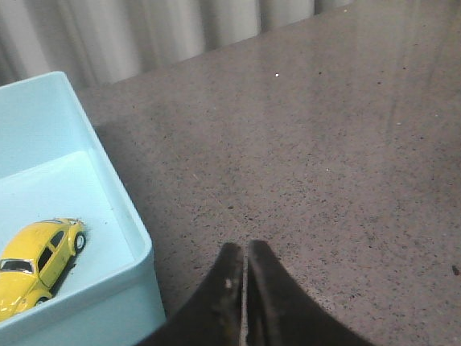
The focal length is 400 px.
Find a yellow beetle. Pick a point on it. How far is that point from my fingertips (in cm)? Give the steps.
Where the fingertips would meet: at (240, 289), depth ≈ 11.6 cm
Yellow beetle: at (34, 259), depth ≈ 31.0 cm
Forward = object depth - fingertip depth = 31.0 - 11.6 = 19.4 cm
Right of the fingertips ≈ -16.0 cm
Down from the fingertips ≈ 3.1 cm
Straight-line distance = sqrt(forward^2 + right^2 + down^2) = sqrt(19.4^2 + (-16.0)^2 + 3.1^2) = 25.3 cm
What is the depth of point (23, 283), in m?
0.30
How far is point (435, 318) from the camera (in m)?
0.29
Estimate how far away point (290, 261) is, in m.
0.34
